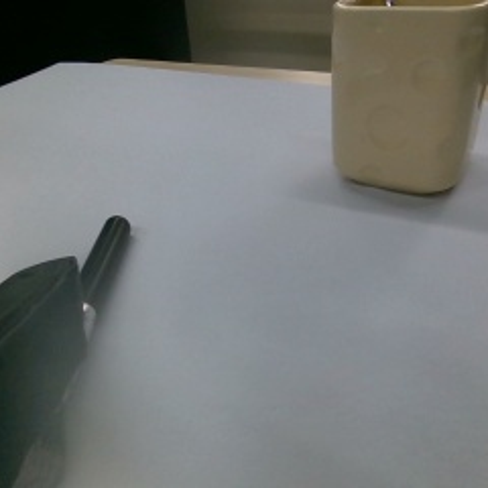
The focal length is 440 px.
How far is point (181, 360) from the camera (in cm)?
19.7
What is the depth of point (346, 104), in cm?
26.4
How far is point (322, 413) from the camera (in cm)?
17.0
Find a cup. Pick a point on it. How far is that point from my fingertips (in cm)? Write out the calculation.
Where the fingertips would meet: pixel (286, 268), depth ≈ 11.2 cm
Cup: pixel (411, 45), depth ≈ 22.4 cm
Ahead = object depth - fingertip depth = 22.4 - 11.2 = 11.2 cm
Right of the fingertips ≈ 7.3 cm
Down from the fingertips ≈ -10.7 cm
Straight-line distance = sqrt(ahead^2 + right^2 + down^2) = sqrt(11.2^2 + 7.3^2 + (-10.7)^2) = 17.1 cm
